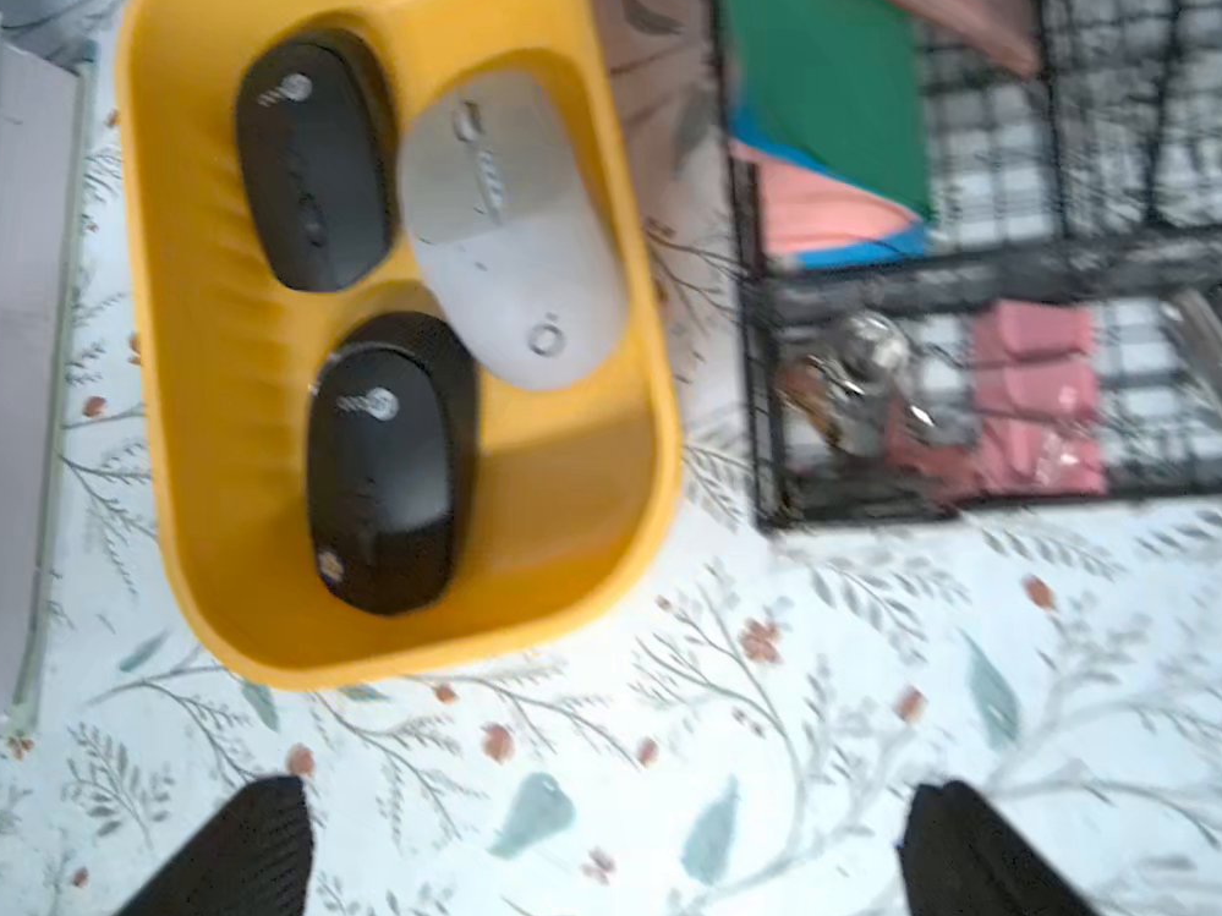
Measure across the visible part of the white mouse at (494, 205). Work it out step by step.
Actual size ≈ 10.6 cm
Endpoints: (447, 91), (568, 384)
Size in pixels = √((568 − 447)² + (384 − 91)²) = 317 px
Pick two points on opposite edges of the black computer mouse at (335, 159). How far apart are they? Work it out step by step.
Actual size ≈ 5.8 cm
Endpoints: (242, 169), (392, 154)
Size in pixels = √((392 − 242)² + (169 − 154)²) = 151 px
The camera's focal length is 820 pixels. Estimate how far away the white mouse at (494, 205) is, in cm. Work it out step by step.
Depth = focal length × actual size ÷ size in pixels = 820 × 10.6 ÷ 317 = 27.4 cm
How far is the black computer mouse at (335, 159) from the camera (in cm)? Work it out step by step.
Depth = focal length × actual size ÷ size in pixels = 820 × 5.8 ÷ 151 = 31.5 cm
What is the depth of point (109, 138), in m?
0.36
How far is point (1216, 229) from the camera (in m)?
0.25
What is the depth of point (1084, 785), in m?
0.24
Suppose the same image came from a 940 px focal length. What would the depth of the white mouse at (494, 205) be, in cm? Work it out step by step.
Depth = focal length × actual size ÷ size in pixels = 940 × 10.6 ÷ 317 = 31.4 cm
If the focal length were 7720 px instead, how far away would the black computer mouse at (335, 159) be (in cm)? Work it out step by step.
Depth = focal length × actual size ÷ size in pixels = 7720 × 5.8 ÷ 151 = 296.5 cm
